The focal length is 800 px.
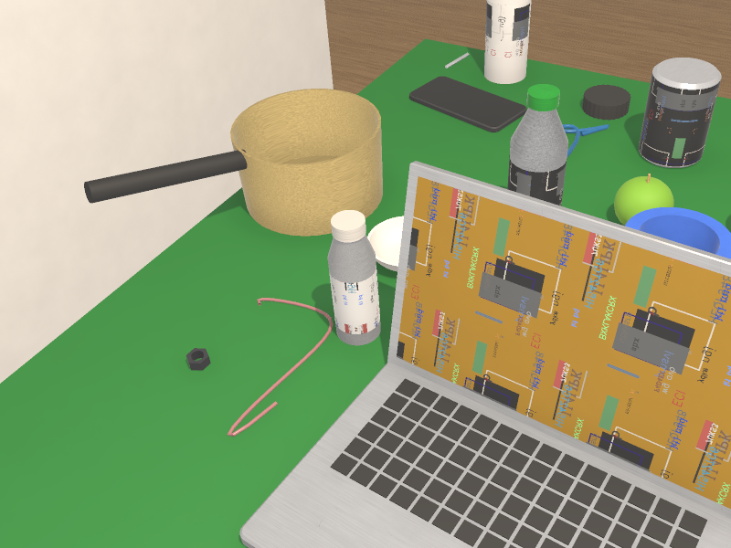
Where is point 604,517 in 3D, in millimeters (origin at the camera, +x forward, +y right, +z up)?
(589, 177, -180)

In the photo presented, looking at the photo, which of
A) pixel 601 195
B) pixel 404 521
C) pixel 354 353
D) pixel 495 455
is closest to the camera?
pixel 404 521

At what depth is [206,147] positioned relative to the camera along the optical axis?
47.41 inches

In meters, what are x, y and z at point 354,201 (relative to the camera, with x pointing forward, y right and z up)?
(0.883, -0.013, 0.081)

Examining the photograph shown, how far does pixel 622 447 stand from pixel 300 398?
0.906 feet

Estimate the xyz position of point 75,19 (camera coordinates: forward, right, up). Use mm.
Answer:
(935, -341, 299)

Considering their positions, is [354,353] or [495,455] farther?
[354,353]

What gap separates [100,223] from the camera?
1068 mm

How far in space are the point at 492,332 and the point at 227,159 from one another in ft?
1.196

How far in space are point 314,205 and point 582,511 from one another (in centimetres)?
43.0

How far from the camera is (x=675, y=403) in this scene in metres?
0.574

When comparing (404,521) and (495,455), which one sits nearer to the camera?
(404,521)

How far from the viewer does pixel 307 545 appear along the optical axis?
58.8cm

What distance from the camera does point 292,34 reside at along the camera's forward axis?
4.264 feet

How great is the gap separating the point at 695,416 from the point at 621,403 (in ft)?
0.174

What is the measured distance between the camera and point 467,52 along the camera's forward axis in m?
1.221

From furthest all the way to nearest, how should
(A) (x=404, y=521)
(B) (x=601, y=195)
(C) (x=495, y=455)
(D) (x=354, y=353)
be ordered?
(B) (x=601, y=195) → (D) (x=354, y=353) → (C) (x=495, y=455) → (A) (x=404, y=521)

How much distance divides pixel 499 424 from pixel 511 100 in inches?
22.04

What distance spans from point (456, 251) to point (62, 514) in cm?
37.9

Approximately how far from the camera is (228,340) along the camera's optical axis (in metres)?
0.775

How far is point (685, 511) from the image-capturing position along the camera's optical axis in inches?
23.15

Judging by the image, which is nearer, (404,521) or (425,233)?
(404,521)

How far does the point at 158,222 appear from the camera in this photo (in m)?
1.164
